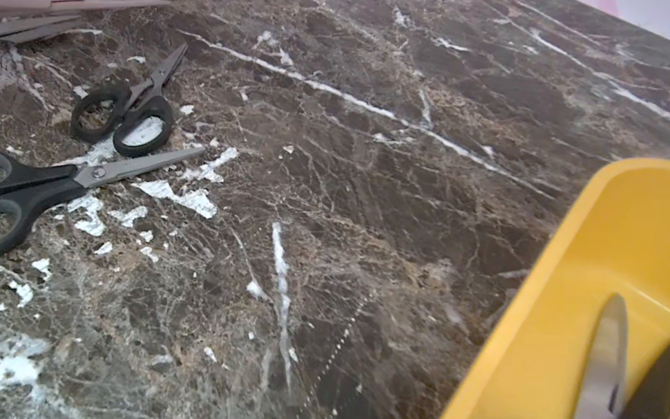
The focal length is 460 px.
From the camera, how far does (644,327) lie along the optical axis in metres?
0.267

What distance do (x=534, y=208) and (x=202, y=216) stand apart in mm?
198

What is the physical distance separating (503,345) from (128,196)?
18.7 cm

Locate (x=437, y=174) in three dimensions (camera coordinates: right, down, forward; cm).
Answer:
(5.9, -1.9, 30.9)

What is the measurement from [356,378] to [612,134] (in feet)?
0.898

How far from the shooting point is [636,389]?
0.230 m

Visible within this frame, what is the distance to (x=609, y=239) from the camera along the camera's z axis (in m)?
0.265

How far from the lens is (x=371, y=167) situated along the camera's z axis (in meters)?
0.298

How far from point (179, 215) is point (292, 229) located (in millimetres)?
61

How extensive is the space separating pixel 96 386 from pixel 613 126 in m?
0.380

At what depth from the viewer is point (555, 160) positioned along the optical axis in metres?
0.346

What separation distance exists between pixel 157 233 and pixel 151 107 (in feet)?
0.290

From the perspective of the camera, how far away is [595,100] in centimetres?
40.6

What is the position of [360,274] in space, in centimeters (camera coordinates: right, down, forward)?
(1.1, 3.2, 24.5)

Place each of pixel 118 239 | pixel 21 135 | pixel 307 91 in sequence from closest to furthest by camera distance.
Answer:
1. pixel 118 239
2. pixel 21 135
3. pixel 307 91

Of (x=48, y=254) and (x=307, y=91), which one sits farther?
(x=307, y=91)

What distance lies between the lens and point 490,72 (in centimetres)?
39.9

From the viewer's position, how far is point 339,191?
279 mm

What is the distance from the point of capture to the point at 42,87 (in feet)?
0.888

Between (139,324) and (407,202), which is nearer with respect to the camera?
(139,324)

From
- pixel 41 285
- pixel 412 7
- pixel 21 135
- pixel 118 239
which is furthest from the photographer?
pixel 412 7

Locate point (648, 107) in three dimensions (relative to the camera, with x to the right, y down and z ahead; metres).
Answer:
(0.226, -0.069, 0.416)
